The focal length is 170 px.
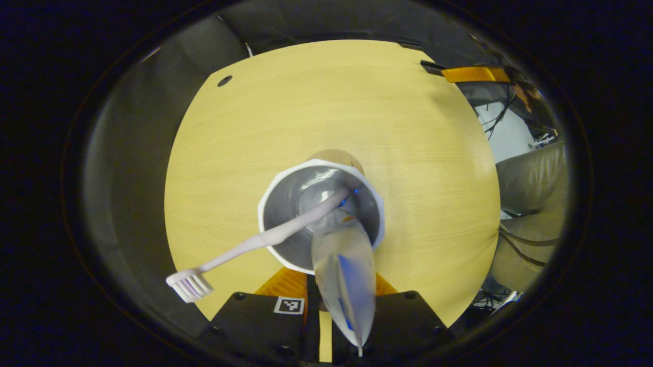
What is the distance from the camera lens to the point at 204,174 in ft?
1.106

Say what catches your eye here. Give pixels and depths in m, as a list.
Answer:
- pale wooden desktop [332, 111]: 0.297 m

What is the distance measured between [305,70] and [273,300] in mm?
481

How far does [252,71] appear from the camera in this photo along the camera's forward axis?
14.60 inches

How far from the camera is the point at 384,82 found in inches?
11.04

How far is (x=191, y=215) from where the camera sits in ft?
1.086

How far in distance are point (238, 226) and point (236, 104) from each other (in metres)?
0.366

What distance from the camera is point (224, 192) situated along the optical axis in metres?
0.315

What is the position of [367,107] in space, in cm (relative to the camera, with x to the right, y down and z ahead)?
(8.3, -17.7, 28.3)

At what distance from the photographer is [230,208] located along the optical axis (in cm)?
30.5

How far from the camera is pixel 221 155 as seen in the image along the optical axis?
0.334 meters

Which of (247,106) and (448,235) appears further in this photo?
(247,106)

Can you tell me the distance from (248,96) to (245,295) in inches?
19.07

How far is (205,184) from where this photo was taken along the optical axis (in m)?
0.331

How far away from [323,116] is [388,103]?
141 millimetres

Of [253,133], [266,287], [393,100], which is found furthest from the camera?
[253,133]

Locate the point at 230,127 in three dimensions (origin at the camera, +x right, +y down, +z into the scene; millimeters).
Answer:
(-245, -172, 343)

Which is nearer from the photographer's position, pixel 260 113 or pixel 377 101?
pixel 377 101
